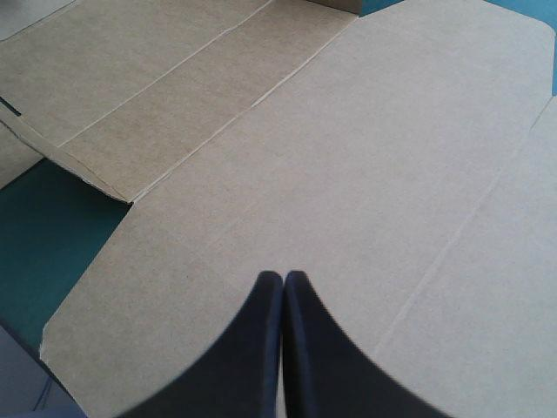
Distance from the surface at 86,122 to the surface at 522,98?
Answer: 35.2 centimeters
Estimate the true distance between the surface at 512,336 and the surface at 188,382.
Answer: 22.8 centimeters
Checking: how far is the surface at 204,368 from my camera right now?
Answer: 7.3 centimeters
